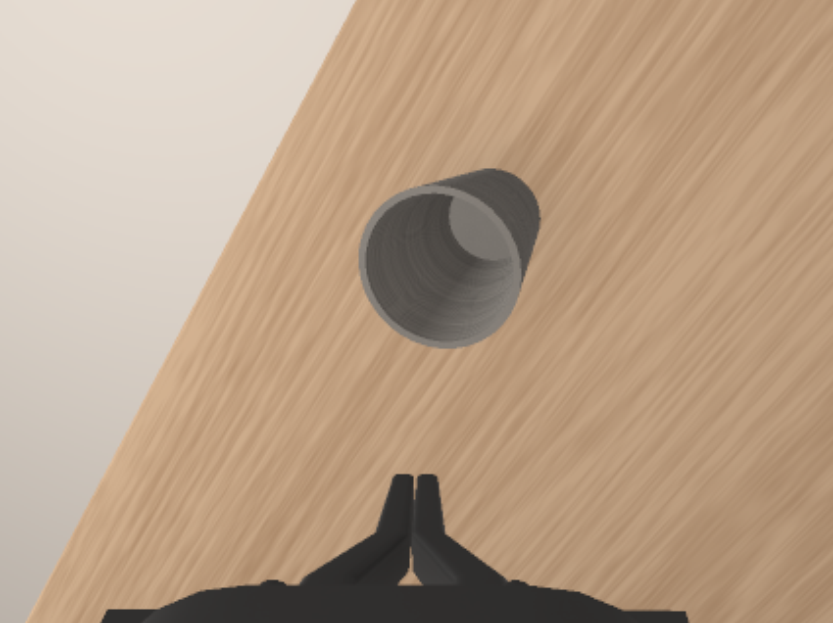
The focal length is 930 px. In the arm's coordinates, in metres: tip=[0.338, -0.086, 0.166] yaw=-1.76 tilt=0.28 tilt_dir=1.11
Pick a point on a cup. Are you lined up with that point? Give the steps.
Cup: at (449, 257)
Spot straight below the gripper: (599, 203)
Gap right in the picture ≈ -0.064 m
Gap up in the picture ≈ -0.026 m
Picture right, in the arm's axes = (cos(yaw), sin(yaw)) = (cos(-1.76), sin(-1.76)) = (-0.188, -0.982)
Picture up, in the arm's axes = (-sin(yaw), cos(yaw)) = (0.982, -0.188)
Move = gap right × picture right + gap up × picture up = -0.064 × (-0.188, -0.982) + (-0.026) × (0.982, -0.188) = (-0.013, 0.068) m
Target = tip + move = (0.338, -0.086) + (-0.013, 0.068) = (0.325, -0.018) m
Length of the move = √((-0.013)² + 0.068²) = 0.069 m
Lined up (within 0.02 m)? 0.069 ≥ 0.02, so no
